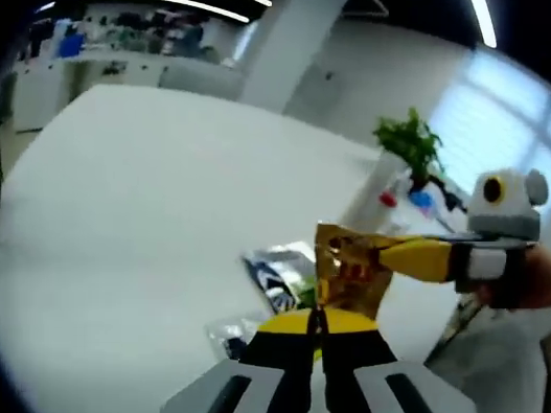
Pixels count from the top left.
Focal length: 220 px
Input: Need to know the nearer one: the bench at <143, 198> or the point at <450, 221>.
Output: The bench at <143, 198>.
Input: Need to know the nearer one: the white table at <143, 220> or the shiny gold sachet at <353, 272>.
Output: The shiny gold sachet.
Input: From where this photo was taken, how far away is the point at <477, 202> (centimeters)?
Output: 14.5 centimeters.
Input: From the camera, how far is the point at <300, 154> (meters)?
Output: 0.709 meters.
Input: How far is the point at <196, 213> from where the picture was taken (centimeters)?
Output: 30.7 centimeters.
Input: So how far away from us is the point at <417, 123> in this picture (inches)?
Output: 33.7 inches.
